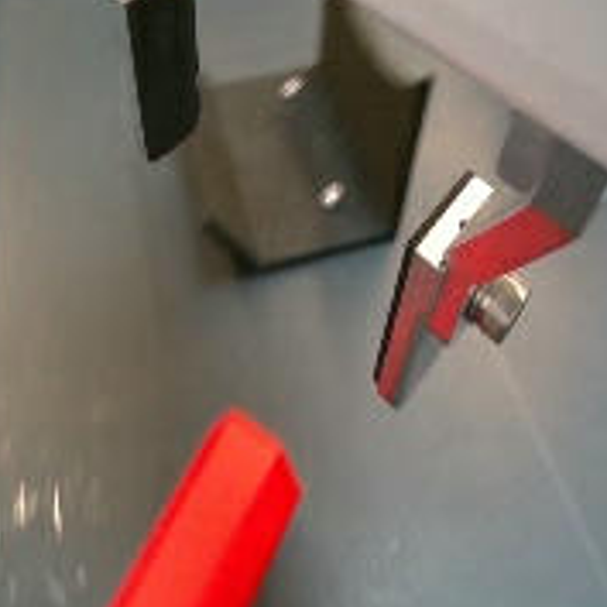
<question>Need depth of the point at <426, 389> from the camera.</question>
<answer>0.254 m.</answer>
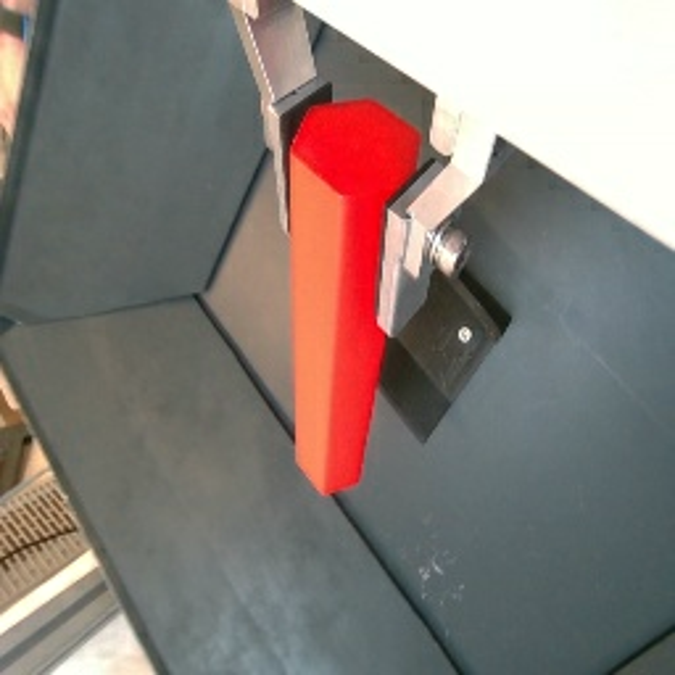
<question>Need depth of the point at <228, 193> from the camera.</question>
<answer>0.452 m.</answer>
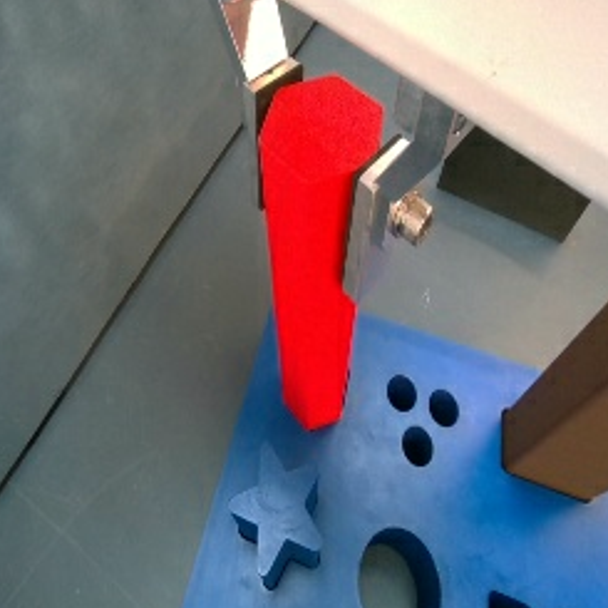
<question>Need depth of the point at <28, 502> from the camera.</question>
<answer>0.266 m.</answer>
